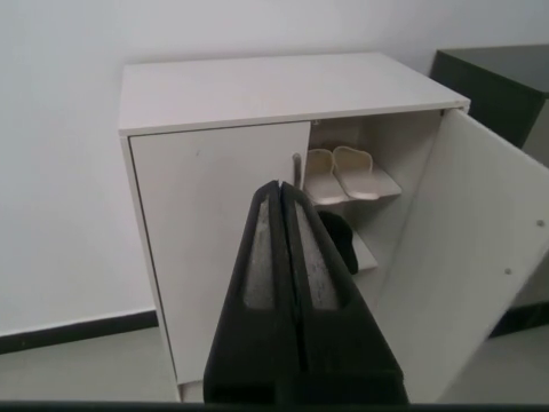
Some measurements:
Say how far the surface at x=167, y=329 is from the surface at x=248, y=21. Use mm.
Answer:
The distance is about 530 millimeters.
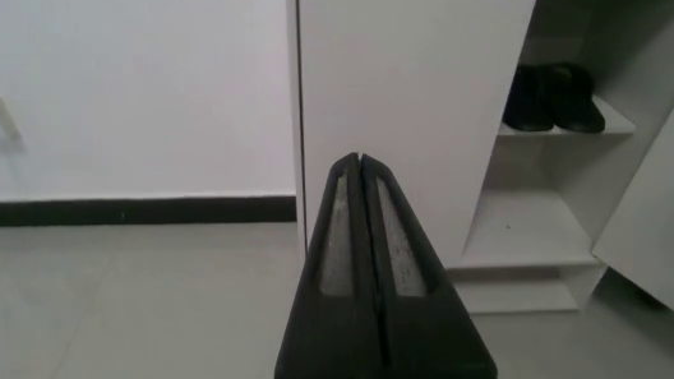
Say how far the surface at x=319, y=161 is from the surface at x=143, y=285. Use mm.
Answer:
The distance is about 469 millimeters.
